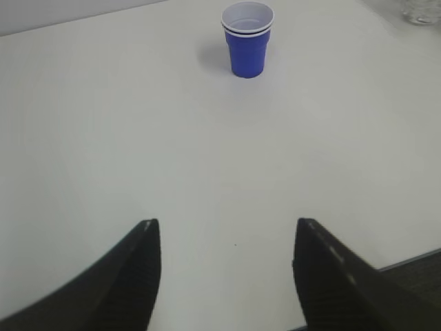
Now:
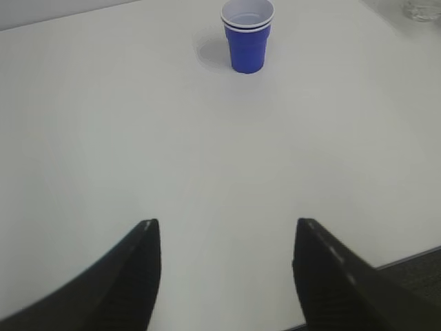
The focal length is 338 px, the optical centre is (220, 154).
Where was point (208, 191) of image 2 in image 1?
[209, 194]
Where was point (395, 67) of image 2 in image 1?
[394, 71]
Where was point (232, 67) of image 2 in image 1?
[232, 71]
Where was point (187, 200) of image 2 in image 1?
[189, 203]
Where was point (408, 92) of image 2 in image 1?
[408, 95]
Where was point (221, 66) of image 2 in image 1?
[222, 70]
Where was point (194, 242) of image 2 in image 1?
[196, 245]
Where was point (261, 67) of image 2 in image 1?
[261, 71]
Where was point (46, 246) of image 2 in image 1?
[49, 250]
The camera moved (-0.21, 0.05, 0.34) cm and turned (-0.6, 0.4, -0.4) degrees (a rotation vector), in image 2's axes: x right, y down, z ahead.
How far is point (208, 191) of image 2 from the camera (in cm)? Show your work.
In image 1: (209, 194)
Lens distortion: small
With the camera's turn undone = (209, 194) rotated by (0.6, -0.4, 0.4) degrees = (206, 190)
Parallax in x = 206 − 208 = -2 px, too small to triangulate
Depth ≈ 39.4 cm
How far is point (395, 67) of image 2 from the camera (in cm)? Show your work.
In image 1: (394, 71)
Lens distortion: small
With the camera's turn undone = (394, 71) rotated by (0.6, -0.4, 0.4) degrees = (392, 69)
Parallax in x = 392 − 395 = -3 px, too small to triangulate
Depth ≈ 48.9 cm
